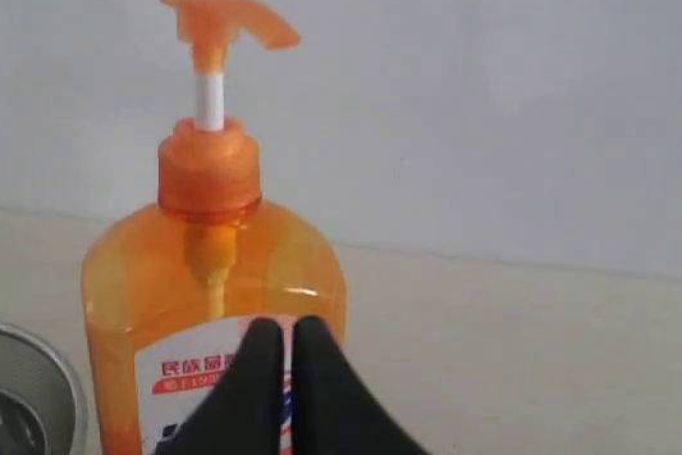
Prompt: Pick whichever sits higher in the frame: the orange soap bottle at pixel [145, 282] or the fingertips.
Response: the orange soap bottle at pixel [145, 282]

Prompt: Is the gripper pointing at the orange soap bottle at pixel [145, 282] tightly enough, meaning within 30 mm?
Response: no

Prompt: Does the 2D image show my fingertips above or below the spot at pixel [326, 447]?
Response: above

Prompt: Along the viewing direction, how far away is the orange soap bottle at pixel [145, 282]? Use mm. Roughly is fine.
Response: approximately 205 mm

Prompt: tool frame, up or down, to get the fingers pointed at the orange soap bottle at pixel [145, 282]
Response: down

